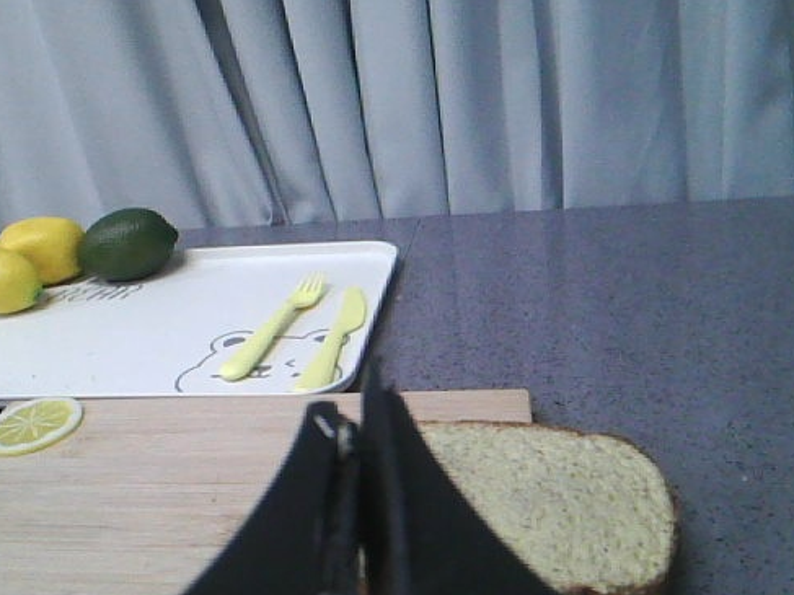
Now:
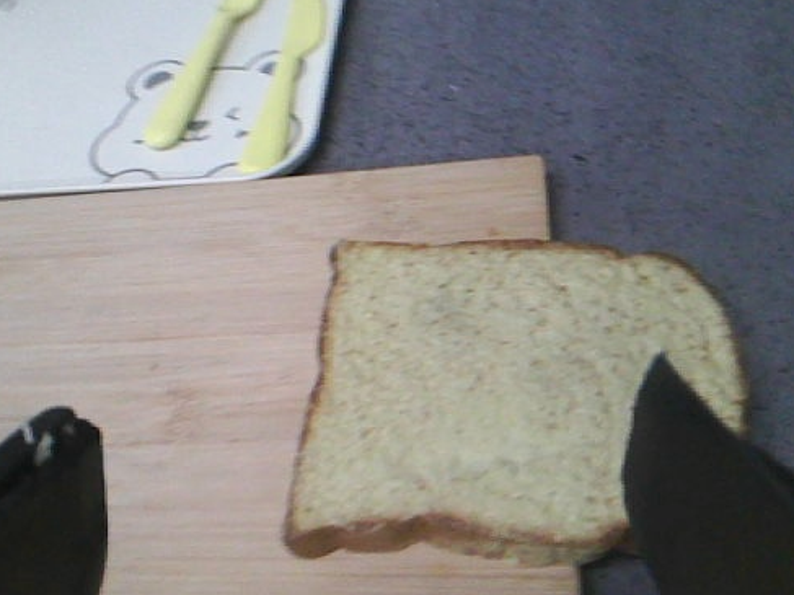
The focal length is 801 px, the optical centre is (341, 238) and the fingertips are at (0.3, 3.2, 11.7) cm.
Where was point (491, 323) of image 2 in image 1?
[483, 467]
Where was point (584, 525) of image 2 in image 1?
[551, 585]
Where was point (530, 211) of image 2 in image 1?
[518, 418]
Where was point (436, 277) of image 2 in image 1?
[442, 440]
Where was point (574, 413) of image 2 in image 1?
[545, 520]
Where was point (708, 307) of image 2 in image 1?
[647, 467]
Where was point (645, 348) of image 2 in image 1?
[600, 487]
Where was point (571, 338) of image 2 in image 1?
[544, 478]
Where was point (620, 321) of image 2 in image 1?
[581, 471]
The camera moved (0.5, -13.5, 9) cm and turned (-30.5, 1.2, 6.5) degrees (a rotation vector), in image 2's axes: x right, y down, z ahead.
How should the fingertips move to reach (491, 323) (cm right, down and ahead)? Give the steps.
In image 1: (483, 467)
Lens distortion: small
With the camera's turn undone = (483, 467) rotated by (30.5, -1.2, -6.5) degrees = (465, 14)
Disparity in y = 14 - 323 = -309 px
Pixels from centre = 14 - 238 = -224 px
Depth = (focal length * move down - pixels from centre * move ahead) / disparity = (801 * (-13.5) - (-224) * 9) / (-309) = (-10813.5 - (-2016)) / (-309) = -8797.5 / (-309) = 28.5 cm
Right of the camera = (x - centre x) * depth / focal length = (491 - 341) * 28.5 / 801 = 5.3 cm
Down from the camera = (y - centre y) * depth / focal length = (323 - 238) * 28.5 / 801 = 3.0 cm
Offset = (right, down, depth) - fingertips = (5.3, 3.0, 28.5) - (0.3, 3.2, 11.7) = (5.0, -0.2, 16.8) cm
Between the fingers? no
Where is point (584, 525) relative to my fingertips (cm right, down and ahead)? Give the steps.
In image 1: (551, 585)
Lens distortion: small
With the camera's turn undone = (551, 585) rotated by (30.5, -1.2, -6.5) degrees = (531, 116)
Disparity in y = 116 - 525 = -409 px
Pixels from centre = 116 - 238 = -122 px
Depth = (focal length * move down - pixels from centre * move ahead) / disparity = (801 * (-13.5) - (-122) * 9) / (-409) = (-10813.5 - (-1098)) / (-409) = -9715.5 / (-409) = 23.8 cm
Right of the camera = (x - centre x) * depth / focal length = (584 - 341) * 23.8 / 801 = 7.2 cm
Down from the camera = (y - centre y) * depth / focal length = (525 - 238) * 23.8 / 801 = 8.5 cm
Offset = (right, down, depth) - fingertips = (7.2, 8.5, 23.8) - (0.3, 3.2, 11.7) = (6.9, 5.3, 12.1) cm
Between the fingers? no
